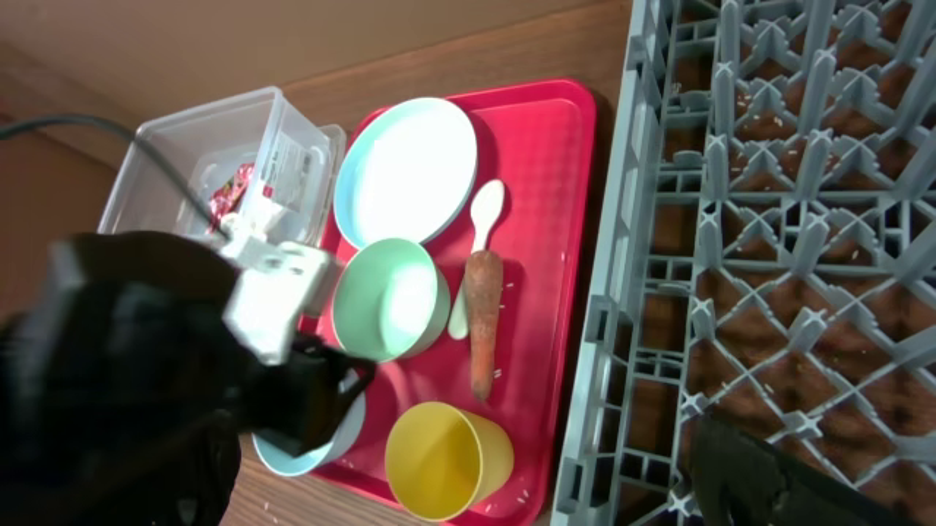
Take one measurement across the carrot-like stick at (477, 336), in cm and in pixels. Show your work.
Actual span ≈ 12.0 cm
Edges: (472, 392), (486, 251)
Span in pixels = √((486 - 472)² + (392 - 251)²) = 142 px
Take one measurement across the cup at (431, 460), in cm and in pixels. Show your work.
Actual span ≈ 8.7 cm
Edges: (387, 444), (501, 486)
Span in pixels = √((501 - 387)² + (486 - 444)²) = 121 px
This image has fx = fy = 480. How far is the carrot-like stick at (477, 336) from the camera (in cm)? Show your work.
Distance from the camera = focal length · actual span / span in pixels = 480 · 12.0 / 142 = 40.6 cm
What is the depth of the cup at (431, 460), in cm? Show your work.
Distance from the camera = focal length · actual span / span in pixels = 480 · 8.7 / 121 = 34.5 cm
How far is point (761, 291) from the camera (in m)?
0.32
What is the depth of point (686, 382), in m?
0.33
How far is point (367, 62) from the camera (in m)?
0.63
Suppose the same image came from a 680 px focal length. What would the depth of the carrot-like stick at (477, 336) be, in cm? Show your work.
Distance from the camera = focal length · actual span / span in pixels = 680 · 12.0 / 142 = 57.5 cm
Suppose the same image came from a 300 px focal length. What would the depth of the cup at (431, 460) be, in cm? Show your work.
Distance from the camera = focal length · actual span / span in pixels = 300 · 8.7 / 121 = 21.6 cm
